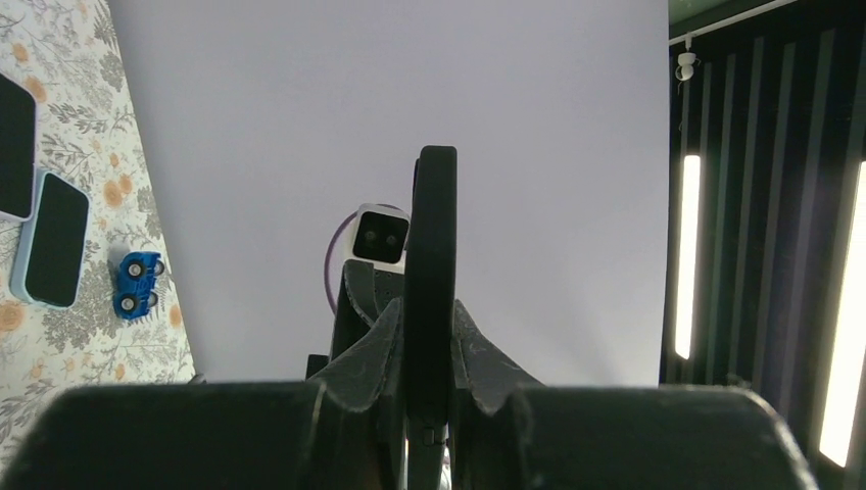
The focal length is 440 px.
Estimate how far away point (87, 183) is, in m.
0.573
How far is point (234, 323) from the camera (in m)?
0.830
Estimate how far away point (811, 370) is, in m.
1.862
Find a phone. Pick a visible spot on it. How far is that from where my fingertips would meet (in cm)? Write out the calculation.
Where the fingertips would meet: pixel (428, 305), depth ≈ 14.9 cm
Phone: pixel (46, 270), depth ≈ 47.5 cm
Forward = object depth - fingertip depth = 47.5 - 14.9 = 32.6 cm
Right of the fingertips ≈ -42.3 cm
Down from the fingertips ≈ 0.4 cm
Total distance = √(forward² + right² + down²) = √(32.6² + (-42.3)² + 0.4²) = 53.4 cm
